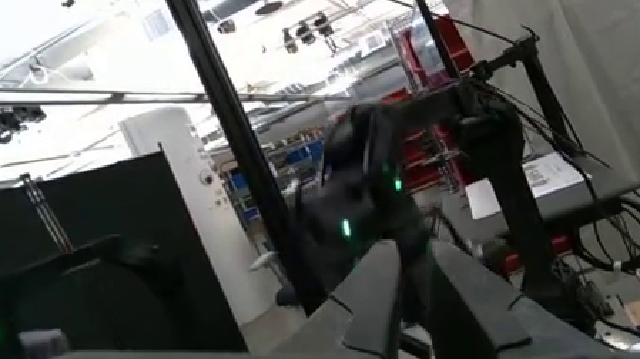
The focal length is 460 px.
Locate a white sheet and estimate the distance from the camera (m).
x=550, y=180, 1.2 m

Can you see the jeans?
Nope

Between the spot at x=545, y=178 and the spot at x=576, y=44, how far is it (m)? Roughly is fine. Number only.
1.2

How far off is the spot at x=582, y=56 from whoever took this picture (m)? Roughly is fine. Number only.
2.0

